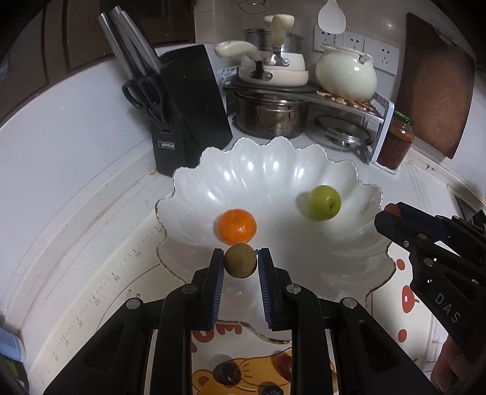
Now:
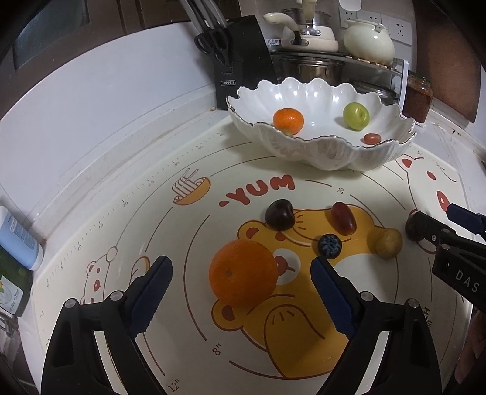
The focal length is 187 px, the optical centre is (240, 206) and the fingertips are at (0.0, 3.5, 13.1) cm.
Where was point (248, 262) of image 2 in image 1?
out of view
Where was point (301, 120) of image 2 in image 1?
[254, 229]
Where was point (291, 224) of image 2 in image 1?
[236, 382]
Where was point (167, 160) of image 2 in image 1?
[107, 267]
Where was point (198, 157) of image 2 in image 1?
[137, 272]
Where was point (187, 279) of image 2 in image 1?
out of view
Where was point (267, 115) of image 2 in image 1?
[214, 205]
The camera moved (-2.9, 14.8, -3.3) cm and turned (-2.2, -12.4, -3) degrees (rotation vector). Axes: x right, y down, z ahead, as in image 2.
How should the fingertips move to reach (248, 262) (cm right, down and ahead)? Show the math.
In image 1: out of view, so can't triangulate
Depth by eye ≈ 11.2 cm
Right of the camera = (x − centre x) × depth / focal length = (248 − 240) × 11.2 / 187 = 0.5 cm
Down from the camera = (y − centre y) × depth / focal length = (262 − 206) × 11.2 / 187 = 3.4 cm
Offset = (right, down, depth) − fingertips = (0.5, 3.4, 11.2) − (0.0, 3.5, 13.1) = (0.5, -0.1, -1.9) cm
Between the fingers? yes
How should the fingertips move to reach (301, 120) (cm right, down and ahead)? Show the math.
In image 1: (254, 229)
Lens distortion: too large to triangulate
Depth by eye ≈ 24.6 cm
Right of the camera ≈ 9.0 cm
Down from the camera ≈ -12.7 cm
Offset = (right, down, depth) − fingertips = (9.0, -12.7, 24.6) − (0.0, 3.5, 13.1) = (9.0, -16.2, 11.5) cm
Between the fingers? no
